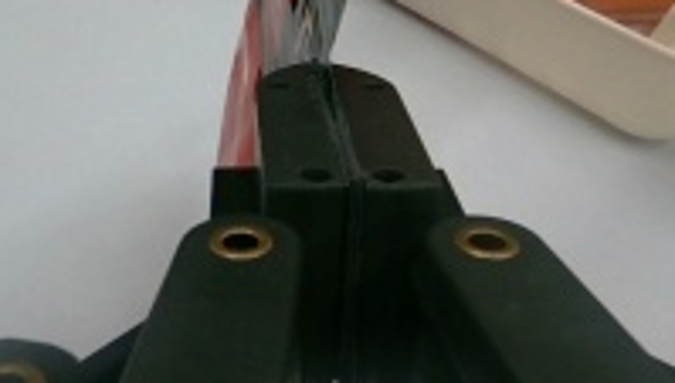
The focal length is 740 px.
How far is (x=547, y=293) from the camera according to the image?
0.072m

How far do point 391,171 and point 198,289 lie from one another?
0.102 feet

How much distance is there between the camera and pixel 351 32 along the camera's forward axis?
36.2cm

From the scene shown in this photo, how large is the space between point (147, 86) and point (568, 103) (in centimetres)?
19.3

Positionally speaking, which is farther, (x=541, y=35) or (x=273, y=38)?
(x=541, y=35)

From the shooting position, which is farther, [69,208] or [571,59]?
[571,59]

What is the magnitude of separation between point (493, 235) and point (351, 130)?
0.028 meters

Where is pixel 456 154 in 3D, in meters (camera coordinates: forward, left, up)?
(0.317, -0.049, 0.016)

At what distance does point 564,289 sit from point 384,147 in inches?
1.29

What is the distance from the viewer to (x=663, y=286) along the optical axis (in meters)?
0.287

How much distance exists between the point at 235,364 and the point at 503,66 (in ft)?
1.056

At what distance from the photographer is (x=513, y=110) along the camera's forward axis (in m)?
0.342

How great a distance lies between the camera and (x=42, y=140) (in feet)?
0.936

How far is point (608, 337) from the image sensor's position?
6.6 centimetres

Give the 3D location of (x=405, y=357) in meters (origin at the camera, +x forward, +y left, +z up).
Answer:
(0.092, -0.008, -0.020)

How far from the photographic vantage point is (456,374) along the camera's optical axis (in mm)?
79

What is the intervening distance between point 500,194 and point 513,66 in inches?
3.02

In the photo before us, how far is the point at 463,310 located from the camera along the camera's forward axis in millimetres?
71

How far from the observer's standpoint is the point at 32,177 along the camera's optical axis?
0.272 metres

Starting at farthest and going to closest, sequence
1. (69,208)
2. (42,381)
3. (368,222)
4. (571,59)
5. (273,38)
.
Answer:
(571,59), (69,208), (273,38), (368,222), (42,381)

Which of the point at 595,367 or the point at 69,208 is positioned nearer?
the point at 595,367

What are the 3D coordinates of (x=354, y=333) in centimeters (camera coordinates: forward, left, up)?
(9.1, -0.2, -1.7)

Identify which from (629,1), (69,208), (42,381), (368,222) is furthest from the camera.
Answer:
(629,1)
